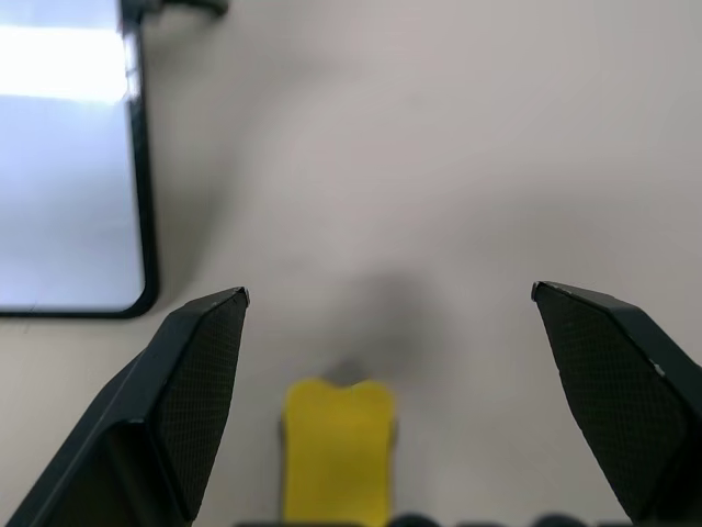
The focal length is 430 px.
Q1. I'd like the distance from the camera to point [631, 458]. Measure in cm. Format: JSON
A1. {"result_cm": 6.8}

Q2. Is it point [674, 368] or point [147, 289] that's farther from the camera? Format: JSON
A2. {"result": "point [147, 289]"}

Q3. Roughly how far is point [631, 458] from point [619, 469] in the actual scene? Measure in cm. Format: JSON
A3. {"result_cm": 0.5}

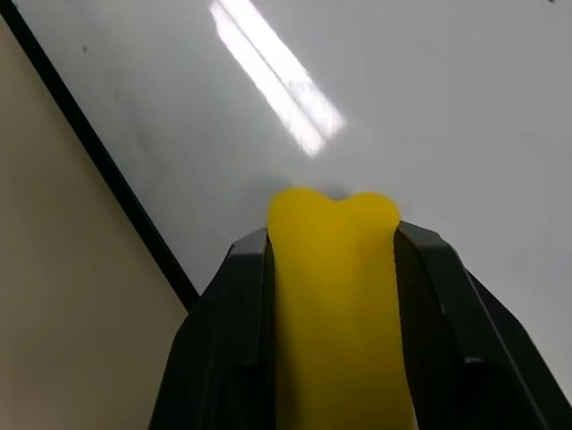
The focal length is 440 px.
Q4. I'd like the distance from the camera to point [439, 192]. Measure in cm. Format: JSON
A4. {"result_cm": 11.9}

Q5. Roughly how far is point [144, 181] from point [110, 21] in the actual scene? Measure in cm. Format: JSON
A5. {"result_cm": 4.6}

